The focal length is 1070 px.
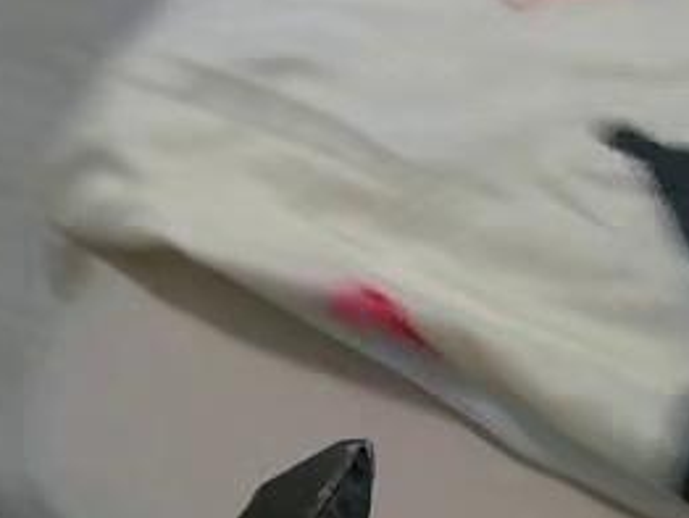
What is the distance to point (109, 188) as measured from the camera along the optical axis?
1.630 ft

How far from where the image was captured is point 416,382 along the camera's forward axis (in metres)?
0.428

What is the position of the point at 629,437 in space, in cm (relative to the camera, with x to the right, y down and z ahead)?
(10.2, 6.4, 37.2)

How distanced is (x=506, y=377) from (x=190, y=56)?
23.0 cm

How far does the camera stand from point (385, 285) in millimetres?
425

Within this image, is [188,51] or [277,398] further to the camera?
[188,51]

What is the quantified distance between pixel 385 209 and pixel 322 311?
2.03 inches

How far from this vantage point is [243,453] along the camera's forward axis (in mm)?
442

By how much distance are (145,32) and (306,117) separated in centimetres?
12.0

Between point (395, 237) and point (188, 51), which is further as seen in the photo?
point (188, 51)

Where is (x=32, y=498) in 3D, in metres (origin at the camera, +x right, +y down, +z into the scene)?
(-0.127, 0.100, 0.466)

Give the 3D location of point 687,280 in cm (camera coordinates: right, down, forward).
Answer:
(13.2, 0.8, 40.0)

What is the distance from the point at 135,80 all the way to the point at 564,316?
9.56 inches

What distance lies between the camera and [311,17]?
521 millimetres

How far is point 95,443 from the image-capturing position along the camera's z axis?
18.23 inches

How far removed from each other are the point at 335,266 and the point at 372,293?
0.021m

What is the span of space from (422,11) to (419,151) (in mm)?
83

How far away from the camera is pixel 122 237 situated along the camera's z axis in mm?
486

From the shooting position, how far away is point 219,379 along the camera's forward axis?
46.0 cm

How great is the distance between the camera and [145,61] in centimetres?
53.7

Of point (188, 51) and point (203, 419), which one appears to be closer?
point (203, 419)
